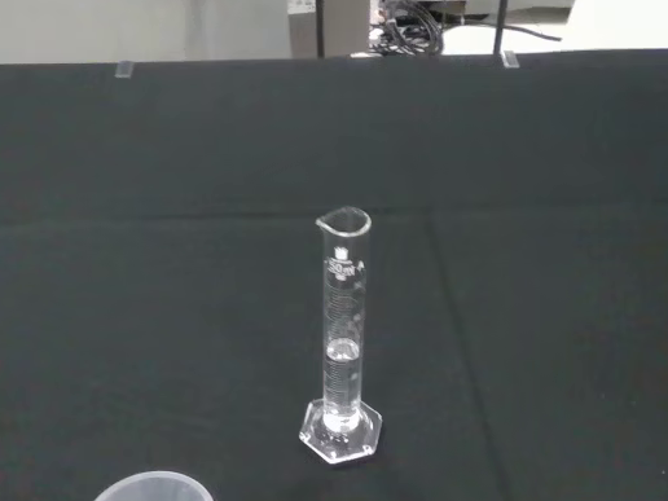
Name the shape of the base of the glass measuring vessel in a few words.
Hexagonal

whether the spot at pixel (497, 329) is farther from the viewer than the spot at pixel (30, 495)
Yes or no?
Yes

How much more depth does the spot at pixel (254, 7) have than the graduated cylinder at pixel (343, 335)? (Unit: inches) Tell me briefly.
60 in behind.

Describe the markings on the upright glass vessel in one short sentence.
It has white printed text near the top and a series of horizontal measuring lines below it.

Determine the distance from the graduated cylinder at pixel (343, 335) to the spot at pixel (16, 427). (Unit: inches) Tell me briefly.
Roughly 10 in.

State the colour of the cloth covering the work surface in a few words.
Black

12 in: is the spot at pixel (16, 427) farther than that from the camera? Yes or no?
Yes

